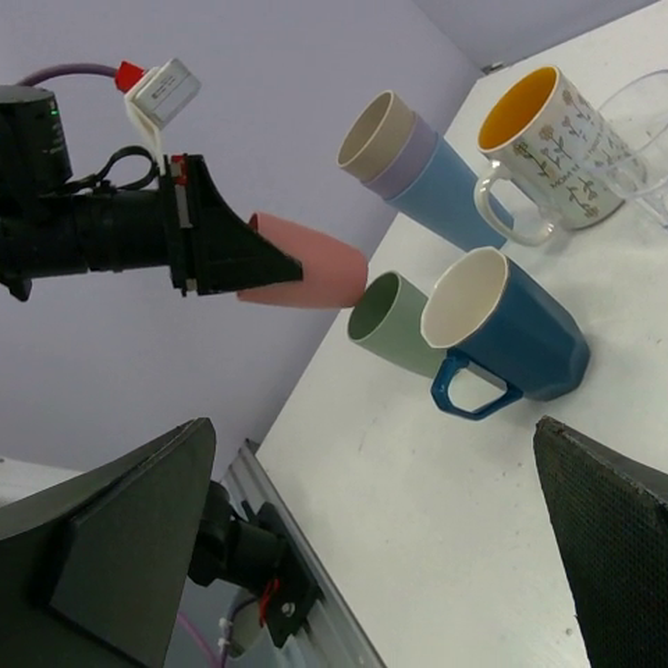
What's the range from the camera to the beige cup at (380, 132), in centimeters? 49.4 cm.
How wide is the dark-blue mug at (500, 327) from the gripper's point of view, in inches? 3.9 in.
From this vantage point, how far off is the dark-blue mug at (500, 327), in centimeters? 35.4 cm.
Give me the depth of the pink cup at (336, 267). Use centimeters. 46.8 cm.
